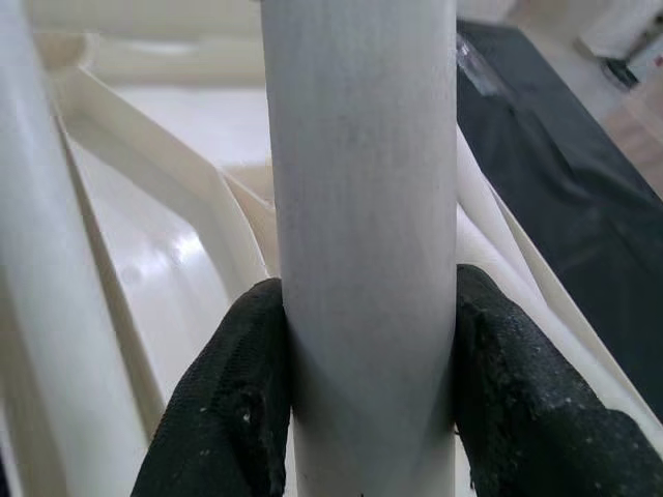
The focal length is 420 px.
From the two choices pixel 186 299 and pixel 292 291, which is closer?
pixel 292 291

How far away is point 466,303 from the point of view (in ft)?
0.242

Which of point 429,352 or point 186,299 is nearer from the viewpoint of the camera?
point 429,352

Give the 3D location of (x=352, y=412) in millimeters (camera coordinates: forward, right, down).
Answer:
(72, 3, 29)

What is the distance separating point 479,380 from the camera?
2.65 inches

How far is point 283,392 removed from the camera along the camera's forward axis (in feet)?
0.242

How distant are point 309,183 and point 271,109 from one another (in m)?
0.016

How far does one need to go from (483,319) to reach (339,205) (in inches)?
1.19

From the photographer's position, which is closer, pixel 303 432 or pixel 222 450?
pixel 222 450

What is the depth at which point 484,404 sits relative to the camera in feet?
0.215

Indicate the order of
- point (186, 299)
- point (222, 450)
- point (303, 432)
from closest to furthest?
point (222, 450) < point (303, 432) < point (186, 299)

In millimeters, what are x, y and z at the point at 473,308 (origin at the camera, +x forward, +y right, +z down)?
(72, 24, 11)

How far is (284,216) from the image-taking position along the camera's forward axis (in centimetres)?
7.3

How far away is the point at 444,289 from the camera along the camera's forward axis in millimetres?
71

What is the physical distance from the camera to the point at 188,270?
7.70 inches

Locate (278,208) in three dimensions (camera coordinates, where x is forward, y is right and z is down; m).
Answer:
(0.075, -0.010, -0.006)

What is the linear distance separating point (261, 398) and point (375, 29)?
57mm

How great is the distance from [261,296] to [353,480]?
37 millimetres

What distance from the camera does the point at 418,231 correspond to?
0.219 feet

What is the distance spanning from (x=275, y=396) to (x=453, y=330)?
32mm

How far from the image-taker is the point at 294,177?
0.227ft

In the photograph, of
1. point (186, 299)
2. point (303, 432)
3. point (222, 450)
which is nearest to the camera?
point (222, 450)
